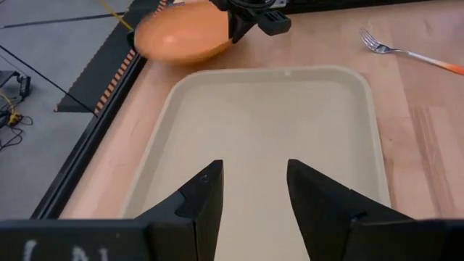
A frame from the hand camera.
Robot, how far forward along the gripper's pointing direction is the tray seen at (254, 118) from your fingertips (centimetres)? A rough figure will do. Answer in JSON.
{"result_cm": 30}
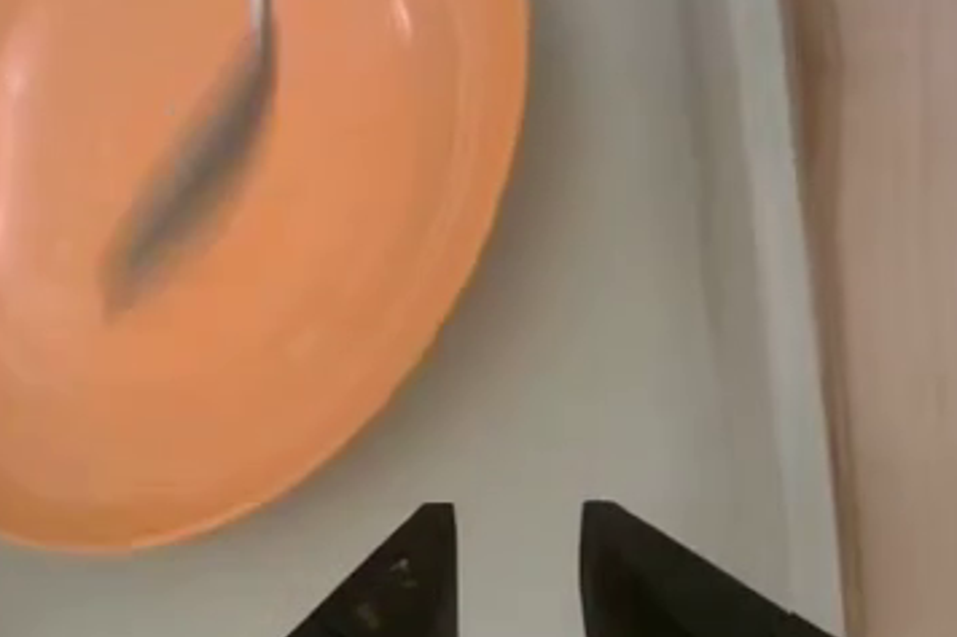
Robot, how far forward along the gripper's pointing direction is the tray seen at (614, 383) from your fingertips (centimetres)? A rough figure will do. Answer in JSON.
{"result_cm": 11}
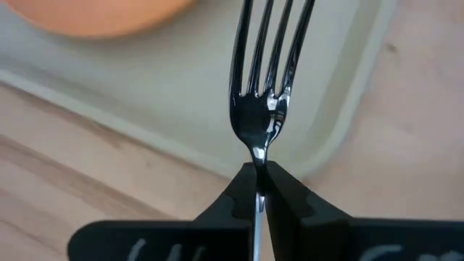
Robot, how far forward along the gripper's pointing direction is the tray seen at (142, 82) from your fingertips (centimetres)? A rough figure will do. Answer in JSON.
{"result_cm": 11}
